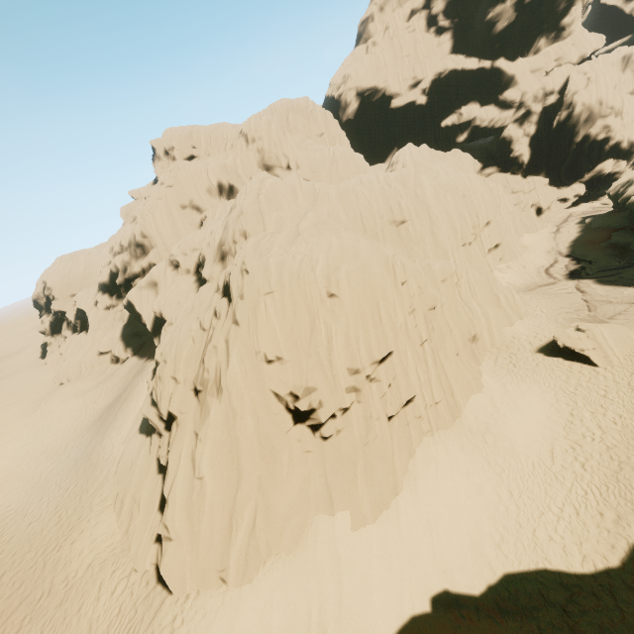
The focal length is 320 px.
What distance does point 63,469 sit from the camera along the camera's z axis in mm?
20359

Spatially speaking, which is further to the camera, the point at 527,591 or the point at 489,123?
the point at 489,123

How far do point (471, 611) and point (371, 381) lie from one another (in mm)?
8186

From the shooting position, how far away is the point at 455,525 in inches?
487

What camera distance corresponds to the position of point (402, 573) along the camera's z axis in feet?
36.7

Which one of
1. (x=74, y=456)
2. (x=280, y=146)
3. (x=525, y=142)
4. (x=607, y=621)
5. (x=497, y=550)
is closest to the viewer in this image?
(x=607, y=621)

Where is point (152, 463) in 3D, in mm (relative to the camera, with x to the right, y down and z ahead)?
(-8610, 7627, 16547)

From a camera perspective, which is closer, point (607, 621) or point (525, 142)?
point (607, 621)

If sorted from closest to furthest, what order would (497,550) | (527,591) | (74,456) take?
1. (527,591)
2. (497,550)
3. (74,456)

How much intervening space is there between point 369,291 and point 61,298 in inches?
2267

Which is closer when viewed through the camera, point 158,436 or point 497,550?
point 497,550

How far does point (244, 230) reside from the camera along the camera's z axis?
66.9 feet

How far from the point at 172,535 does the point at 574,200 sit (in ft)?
187

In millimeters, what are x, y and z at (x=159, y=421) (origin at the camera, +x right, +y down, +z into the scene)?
(-8382, 5579, 16922)

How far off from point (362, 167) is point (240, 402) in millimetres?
34645

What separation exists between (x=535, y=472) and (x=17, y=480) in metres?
30.7

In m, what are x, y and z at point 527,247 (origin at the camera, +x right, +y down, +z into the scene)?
(24.18, -8.02, 36.41)

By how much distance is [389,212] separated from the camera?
28297 millimetres

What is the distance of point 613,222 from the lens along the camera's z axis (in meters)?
32.4

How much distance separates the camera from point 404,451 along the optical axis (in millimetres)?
14125

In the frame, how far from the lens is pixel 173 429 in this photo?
1530 cm

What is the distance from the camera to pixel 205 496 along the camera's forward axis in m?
12.2

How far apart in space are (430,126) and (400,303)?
154 feet
